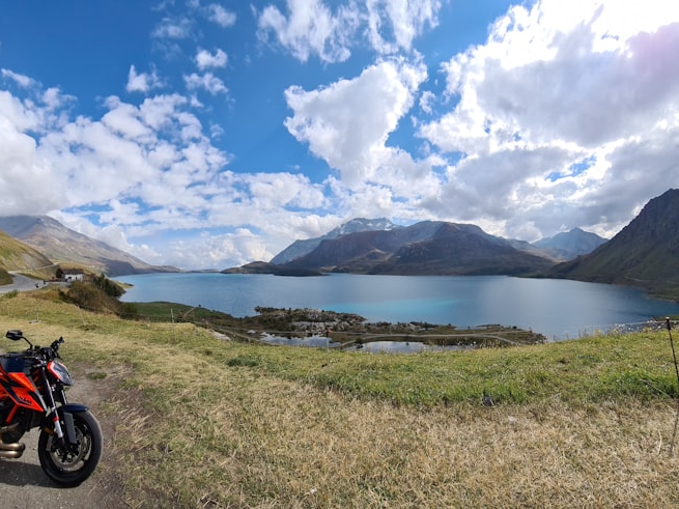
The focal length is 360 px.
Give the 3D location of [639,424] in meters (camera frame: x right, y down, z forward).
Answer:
(5.75, 3.31, 7.34)

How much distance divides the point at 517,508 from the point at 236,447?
4.49 m

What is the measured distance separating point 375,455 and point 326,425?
1.48 meters

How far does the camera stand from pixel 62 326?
20140mm

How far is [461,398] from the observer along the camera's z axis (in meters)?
8.63

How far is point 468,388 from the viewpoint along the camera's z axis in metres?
9.10

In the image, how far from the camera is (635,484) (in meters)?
5.48

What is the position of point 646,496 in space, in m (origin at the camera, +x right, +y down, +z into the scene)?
(4.19, 3.33, 5.22)

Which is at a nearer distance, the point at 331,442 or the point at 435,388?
the point at 331,442

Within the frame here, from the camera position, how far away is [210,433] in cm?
691

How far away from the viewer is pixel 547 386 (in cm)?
917

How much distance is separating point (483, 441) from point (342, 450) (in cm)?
261

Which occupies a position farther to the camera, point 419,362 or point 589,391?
point 419,362

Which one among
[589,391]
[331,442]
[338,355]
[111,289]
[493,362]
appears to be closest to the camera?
[331,442]

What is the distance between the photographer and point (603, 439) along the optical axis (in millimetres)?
6823

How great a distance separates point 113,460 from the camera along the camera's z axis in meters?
5.94

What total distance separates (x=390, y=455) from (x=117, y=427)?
5447mm

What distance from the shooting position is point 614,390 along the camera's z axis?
874 cm

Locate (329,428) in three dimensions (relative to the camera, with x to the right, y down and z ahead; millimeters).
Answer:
(-245, 3545, 7344)

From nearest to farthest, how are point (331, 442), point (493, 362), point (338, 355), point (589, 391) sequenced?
point (331, 442), point (589, 391), point (493, 362), point (338, 355)

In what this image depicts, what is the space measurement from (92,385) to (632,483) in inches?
461

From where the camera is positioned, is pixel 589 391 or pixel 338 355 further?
pixel 338 355

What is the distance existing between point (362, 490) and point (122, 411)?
19.3 feet
